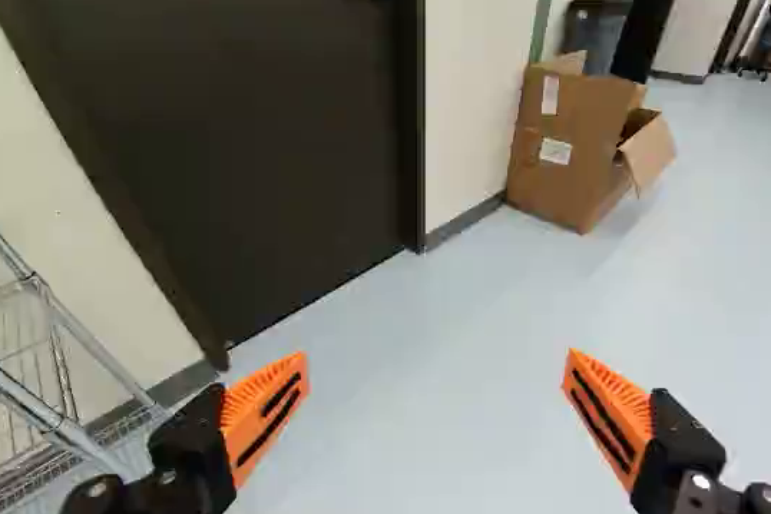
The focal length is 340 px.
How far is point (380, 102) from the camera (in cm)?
115.1
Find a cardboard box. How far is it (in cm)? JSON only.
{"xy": [589, 145], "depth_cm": 146.6}
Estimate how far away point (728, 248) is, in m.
1.645
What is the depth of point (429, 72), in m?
1.157
